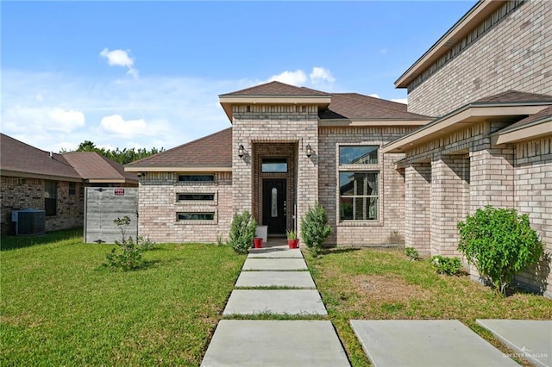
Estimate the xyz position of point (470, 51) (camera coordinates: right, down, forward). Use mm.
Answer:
(5062, -3446, 8539)

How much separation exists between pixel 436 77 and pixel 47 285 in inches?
456

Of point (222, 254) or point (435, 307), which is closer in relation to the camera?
point (435, 307)

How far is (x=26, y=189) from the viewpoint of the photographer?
13.3m

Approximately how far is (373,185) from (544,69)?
16.7 feet

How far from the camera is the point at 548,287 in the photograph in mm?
4898

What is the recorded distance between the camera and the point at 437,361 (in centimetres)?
313

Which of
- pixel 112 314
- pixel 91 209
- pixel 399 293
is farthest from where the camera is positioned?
pixel 91 209

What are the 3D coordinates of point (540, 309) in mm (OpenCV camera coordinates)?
(3604, 1723, 4473)

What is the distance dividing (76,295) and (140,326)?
2.04 meters

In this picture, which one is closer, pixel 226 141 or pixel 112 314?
pixel 112 314

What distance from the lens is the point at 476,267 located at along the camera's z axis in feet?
18.7

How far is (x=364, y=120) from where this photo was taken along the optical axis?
9969 millimetres

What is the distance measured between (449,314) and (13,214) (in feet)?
48.1

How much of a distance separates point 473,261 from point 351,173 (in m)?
4.95

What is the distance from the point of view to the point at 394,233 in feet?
33.2

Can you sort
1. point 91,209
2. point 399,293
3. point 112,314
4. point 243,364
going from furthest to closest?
1. point 91,209
2. point 399,293
3. point 112,314
4. point 243,364

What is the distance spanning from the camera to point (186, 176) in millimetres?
10984

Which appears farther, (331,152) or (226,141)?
(226,141)

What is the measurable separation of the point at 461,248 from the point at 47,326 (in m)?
6.10

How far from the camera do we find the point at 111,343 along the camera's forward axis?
11.6 feet

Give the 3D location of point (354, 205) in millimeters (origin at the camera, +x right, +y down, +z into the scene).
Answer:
(2429, 684, 10211)

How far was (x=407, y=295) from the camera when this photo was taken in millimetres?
5305
